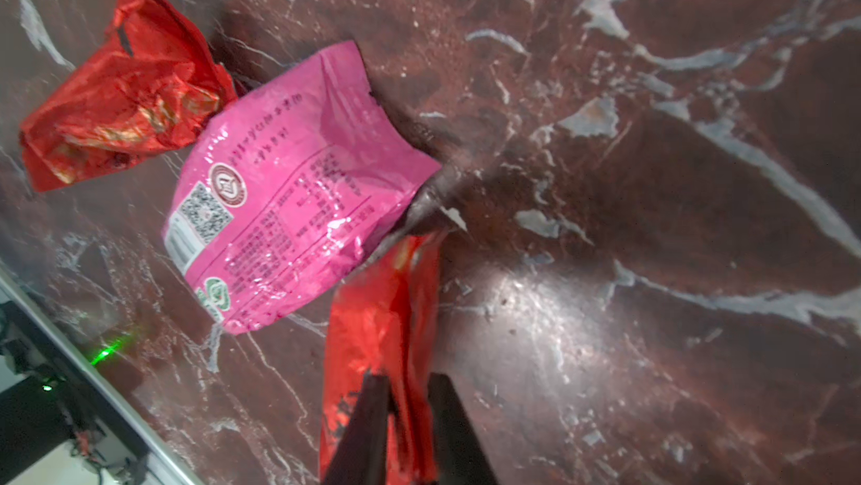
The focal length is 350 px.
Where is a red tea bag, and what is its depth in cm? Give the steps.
Position in the image: (134, 106)
Edges: (33, 184), (191, 23)
Size in the image = sqrt((191 - 33)^2 + (184 - 23)^2) = 226 px
True size ≈ 8.7 cm
Depth = focal length * true size / size in the image = 350 * 8.7 / 226 = 13.5 cm
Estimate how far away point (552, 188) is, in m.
0.10
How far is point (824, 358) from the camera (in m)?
0.09
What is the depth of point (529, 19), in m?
0.09
